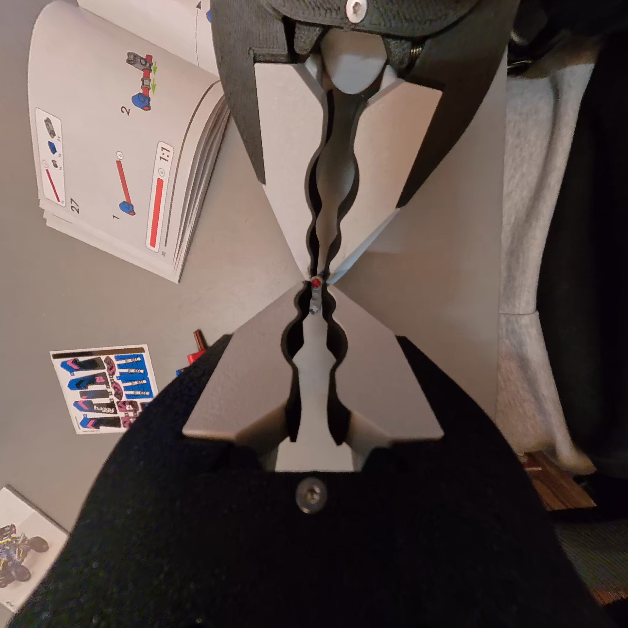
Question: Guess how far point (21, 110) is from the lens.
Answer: In camera coordinates, point (21, 110) has a depth of 17.8 cm.

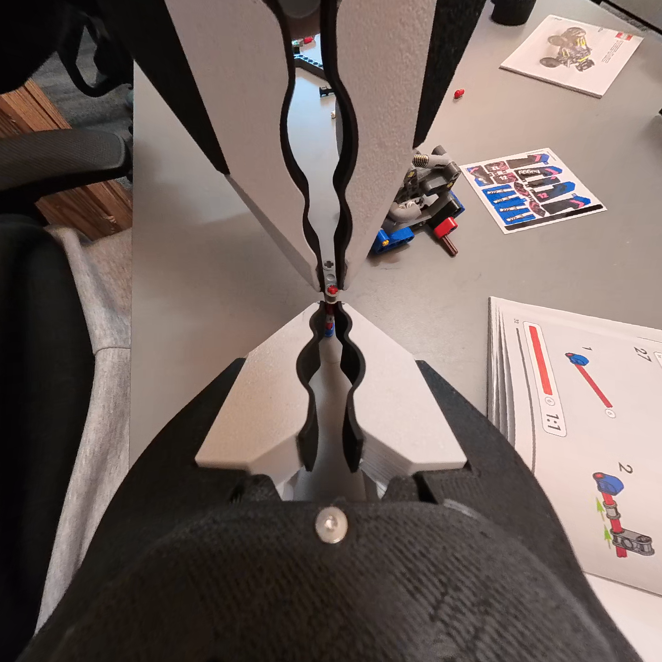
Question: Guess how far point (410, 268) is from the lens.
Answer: In camera coordinates, point (410, 268) has a depth of 19.6 cm.

